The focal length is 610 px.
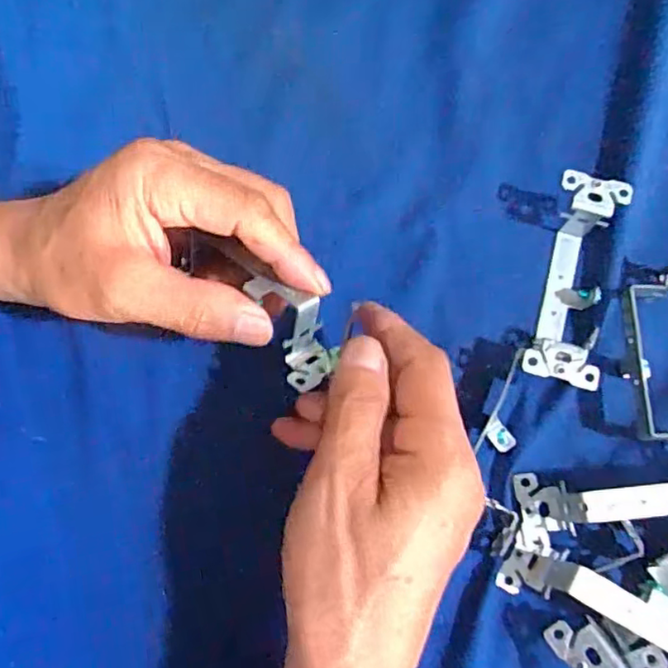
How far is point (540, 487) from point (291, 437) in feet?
0.383

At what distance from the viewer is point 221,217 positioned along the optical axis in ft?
0.775

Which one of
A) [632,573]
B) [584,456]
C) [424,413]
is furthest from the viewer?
[584,456]

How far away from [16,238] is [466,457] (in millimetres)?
195

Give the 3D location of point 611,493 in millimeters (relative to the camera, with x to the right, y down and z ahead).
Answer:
(114, 66, 257)

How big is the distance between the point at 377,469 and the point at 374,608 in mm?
45

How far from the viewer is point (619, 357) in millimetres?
303

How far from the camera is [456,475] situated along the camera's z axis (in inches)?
8.34

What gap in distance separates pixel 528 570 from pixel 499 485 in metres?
0.038

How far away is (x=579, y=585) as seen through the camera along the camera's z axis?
249 mm

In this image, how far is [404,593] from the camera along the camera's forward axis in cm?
20.1

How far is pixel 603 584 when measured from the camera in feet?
0.824

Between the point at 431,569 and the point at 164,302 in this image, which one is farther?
the point at 164,302

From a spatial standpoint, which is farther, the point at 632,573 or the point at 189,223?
the point at 632,573

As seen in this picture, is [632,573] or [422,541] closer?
[422,541]

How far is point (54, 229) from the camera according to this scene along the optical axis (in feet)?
0.775

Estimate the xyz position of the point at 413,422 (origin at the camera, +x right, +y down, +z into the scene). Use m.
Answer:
(0.029, 0.032, 0.223)

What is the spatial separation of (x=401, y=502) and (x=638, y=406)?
0.154 metres

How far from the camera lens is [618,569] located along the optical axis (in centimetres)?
26.6

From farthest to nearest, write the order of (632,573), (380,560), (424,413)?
(632,573), (424,413), (380,560)

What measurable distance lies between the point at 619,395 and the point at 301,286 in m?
0.166

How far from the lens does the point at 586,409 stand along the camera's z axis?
0.299 m

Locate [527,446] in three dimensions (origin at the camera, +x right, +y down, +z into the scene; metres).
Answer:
(0.090, 0.053, 0.290)
